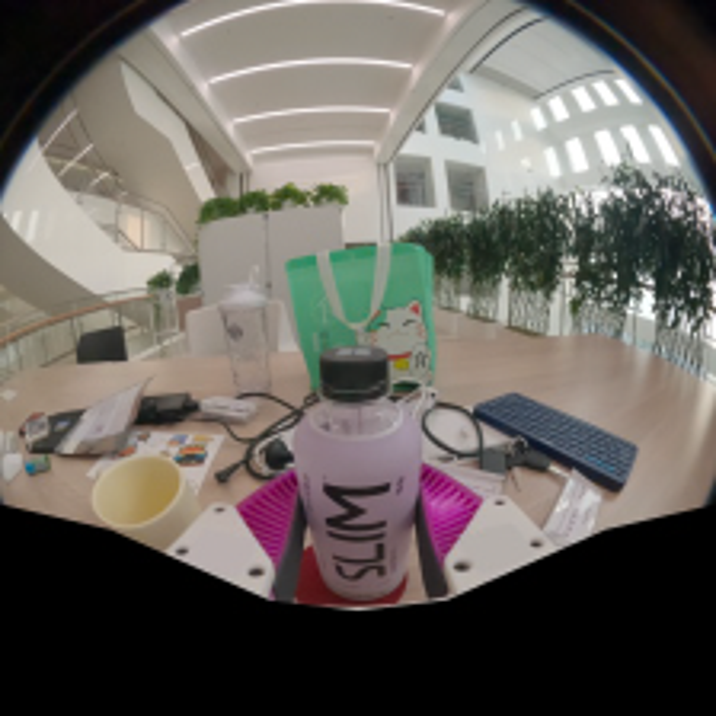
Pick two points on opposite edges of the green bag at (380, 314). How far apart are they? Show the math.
Actual size ≈ 24.1 cm
Endpoints: (295, 319), (429, 312)
Size in the image = √((429 - 295)² + (319 - 312)²) = 134 px
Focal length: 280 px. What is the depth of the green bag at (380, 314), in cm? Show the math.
Distance = focal length × actual size / size in the image = 280 × 24.1 / 134 = 50.4 cm
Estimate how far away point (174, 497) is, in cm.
17.9
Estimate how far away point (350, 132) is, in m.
5.07
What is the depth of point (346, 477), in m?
0.10
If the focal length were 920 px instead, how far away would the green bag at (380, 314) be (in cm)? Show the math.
Distance = focal length × actual size / size in the image = 920 × 24.1 / 134 = 165.5 cm
